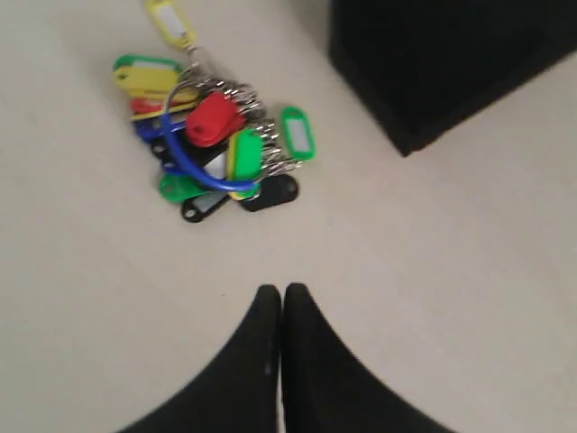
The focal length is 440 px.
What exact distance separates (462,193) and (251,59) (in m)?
0.205

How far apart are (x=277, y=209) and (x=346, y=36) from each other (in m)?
0.155

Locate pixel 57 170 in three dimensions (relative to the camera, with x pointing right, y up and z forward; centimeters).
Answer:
(-15.2, 1.8, 29.7)

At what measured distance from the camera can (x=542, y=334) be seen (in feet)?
1.174

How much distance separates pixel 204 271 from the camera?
0.304 metres

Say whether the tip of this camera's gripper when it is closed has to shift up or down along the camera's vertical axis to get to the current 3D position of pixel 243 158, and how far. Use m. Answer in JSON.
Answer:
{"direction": "up", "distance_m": 0.059}

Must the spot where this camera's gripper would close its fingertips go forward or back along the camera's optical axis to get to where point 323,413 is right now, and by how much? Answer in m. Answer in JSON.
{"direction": "back", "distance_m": 0.057}

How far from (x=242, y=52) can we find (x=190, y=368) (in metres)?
0.236

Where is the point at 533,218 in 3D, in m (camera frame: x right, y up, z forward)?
(0.210, -0.018, 0.384)

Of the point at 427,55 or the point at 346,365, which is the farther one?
the point at 427,55

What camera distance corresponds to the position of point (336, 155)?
0.352 meters

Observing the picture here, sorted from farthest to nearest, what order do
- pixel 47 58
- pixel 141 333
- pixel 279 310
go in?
pixel 47 58 → pixel 141 333 → pixel 279 310

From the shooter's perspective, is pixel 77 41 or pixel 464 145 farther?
pixel 464 145

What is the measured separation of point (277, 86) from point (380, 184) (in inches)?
4.49

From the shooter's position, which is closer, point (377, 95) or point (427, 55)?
point (427, 55)

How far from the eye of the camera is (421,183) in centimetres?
36.5

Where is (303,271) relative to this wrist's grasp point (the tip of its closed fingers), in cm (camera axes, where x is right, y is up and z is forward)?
(1.2, -2.1, 20.1)

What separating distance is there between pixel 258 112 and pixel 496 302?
238 mm

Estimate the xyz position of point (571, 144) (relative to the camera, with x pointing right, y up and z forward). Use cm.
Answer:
(26.3, 4.9, 41.7)

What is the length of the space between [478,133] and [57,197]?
338mm

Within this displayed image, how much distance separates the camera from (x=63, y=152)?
0.987 ft

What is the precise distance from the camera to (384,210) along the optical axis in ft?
1.149

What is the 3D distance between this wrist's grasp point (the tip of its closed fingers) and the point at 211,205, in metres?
0.194

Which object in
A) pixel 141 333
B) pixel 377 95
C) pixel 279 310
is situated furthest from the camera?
pixel 377 95

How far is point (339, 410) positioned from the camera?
0.064 metres

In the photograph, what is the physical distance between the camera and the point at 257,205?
0.319m

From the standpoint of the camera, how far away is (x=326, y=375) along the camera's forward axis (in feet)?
0.246
